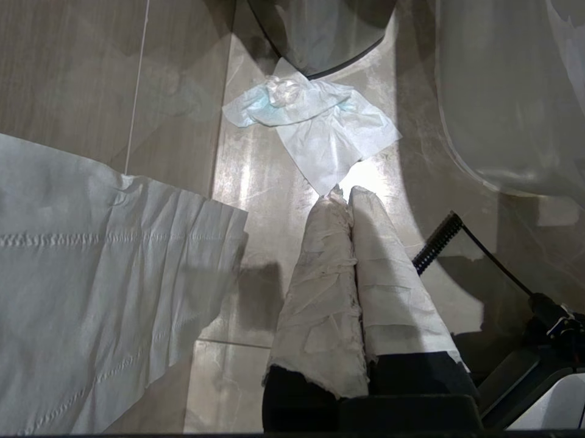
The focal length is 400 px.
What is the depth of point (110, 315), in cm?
14.6
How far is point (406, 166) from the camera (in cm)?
63.4
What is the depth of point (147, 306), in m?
0.178
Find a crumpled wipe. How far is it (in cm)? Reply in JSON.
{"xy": [313, 121], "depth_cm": 62.7}
